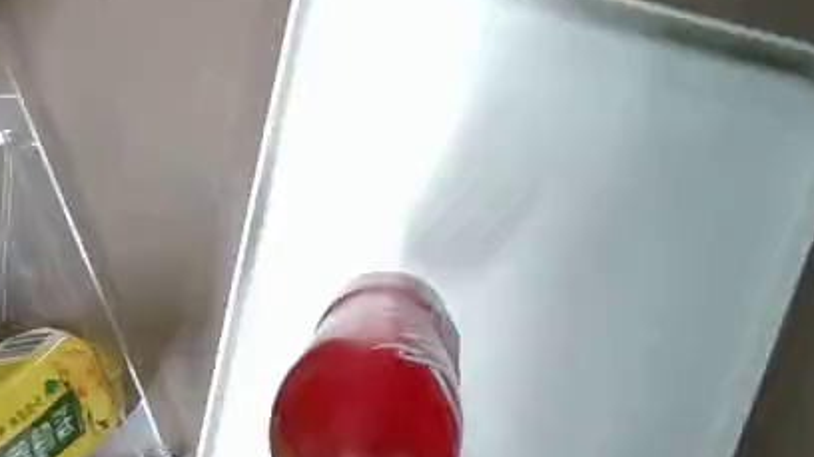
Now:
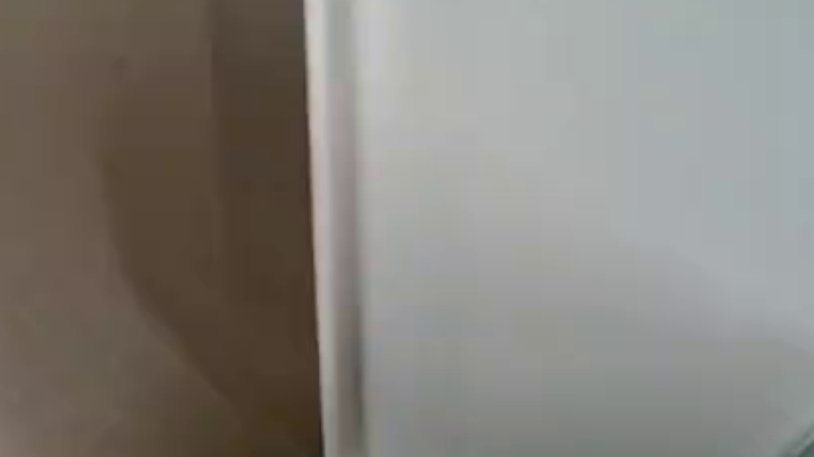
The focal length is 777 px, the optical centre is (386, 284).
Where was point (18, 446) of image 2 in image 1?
[120, 203]
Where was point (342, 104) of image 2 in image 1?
[284, 91]
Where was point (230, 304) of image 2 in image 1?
[225, 159]
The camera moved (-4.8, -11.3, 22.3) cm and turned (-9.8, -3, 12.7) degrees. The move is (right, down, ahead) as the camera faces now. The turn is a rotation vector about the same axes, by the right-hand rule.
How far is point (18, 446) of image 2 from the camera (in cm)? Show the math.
Same point in image 1: (120, 203)
Lens distortion: small
Without the rotation = (120, 203) rotated by (9.8, 3, -12.7) degrees = (132, 126)
Shift in y = 126 - 446 = -320 px
Pixels from centre = 126 - 284 = -158 px
Depth = (focal length * move down - pixels from centre * move ahead) / shift = (777 * (-11.3) - (-158) * 22.3) / (-320) = (-8780.1 - (-3523.4)) / (-320) = -5256.7 / (-320) = 16.4 cm
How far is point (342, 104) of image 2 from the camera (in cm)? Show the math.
Same point in image 1: (284, 91)
Lens distortion: small
Without the rotation = (284, 91) rotated by (9.8, 3, -12.7) degrees = (263, -30)
Shift in y = -30 - 104 = -134 px
Pixels from centre = -30 - 284 = -314 px
Depth = (focal length * move down - pixels from centre * move ahead) / shift = (777 * (-11.3) - (-314) * 22.3) / (-134) = (-8780.1 - (-7002.2)) / (-134) = -1777.9 / (-134) = 13.3 cm
